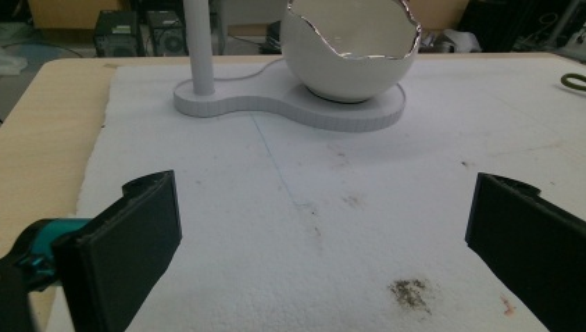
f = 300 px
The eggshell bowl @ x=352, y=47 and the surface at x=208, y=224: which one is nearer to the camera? the surface at x=208, y=224
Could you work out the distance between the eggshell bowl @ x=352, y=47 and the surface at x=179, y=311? approx. 0.317 meters
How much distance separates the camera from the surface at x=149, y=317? approx. 0.141 meters
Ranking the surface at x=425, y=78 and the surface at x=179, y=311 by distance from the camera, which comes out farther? the surface at x=425, y=78
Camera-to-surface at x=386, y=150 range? approx. 0.273 meters
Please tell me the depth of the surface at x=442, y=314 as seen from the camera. approx. 0.158 meters
